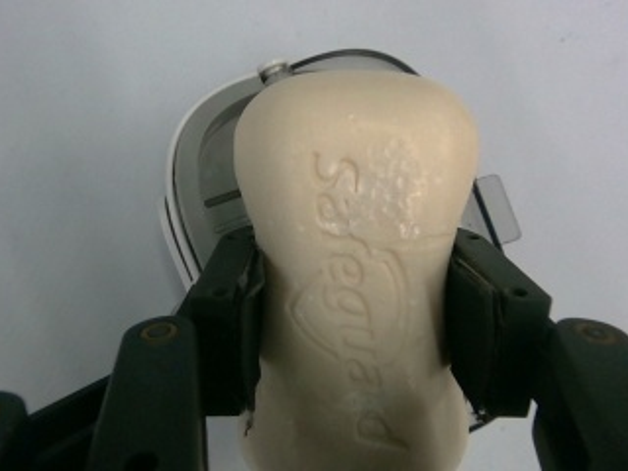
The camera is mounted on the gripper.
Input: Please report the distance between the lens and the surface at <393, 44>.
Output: 0.185 meters
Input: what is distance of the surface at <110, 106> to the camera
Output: 0.161 meters
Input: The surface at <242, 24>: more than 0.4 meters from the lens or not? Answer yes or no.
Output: no
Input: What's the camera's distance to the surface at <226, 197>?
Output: 0.108 meters
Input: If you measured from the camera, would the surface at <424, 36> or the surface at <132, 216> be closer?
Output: the surface at <132, 216>
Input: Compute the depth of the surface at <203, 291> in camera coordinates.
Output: 0.072 meters
